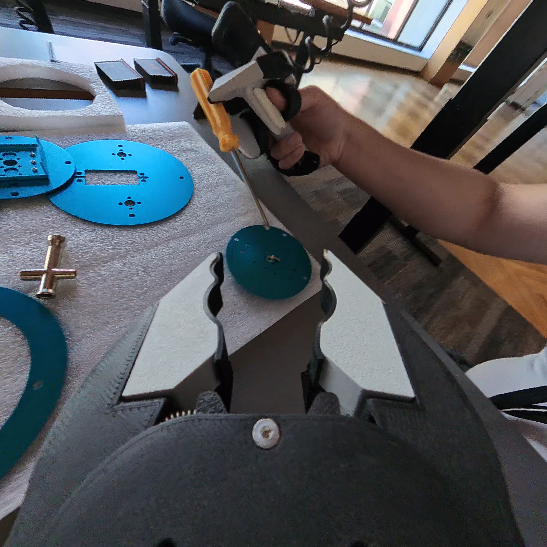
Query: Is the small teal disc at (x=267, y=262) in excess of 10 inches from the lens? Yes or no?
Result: No
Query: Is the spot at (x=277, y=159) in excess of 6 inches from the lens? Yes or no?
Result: Yes
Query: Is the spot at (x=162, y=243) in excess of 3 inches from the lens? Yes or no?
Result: Yes
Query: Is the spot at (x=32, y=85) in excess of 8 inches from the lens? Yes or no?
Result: Yes
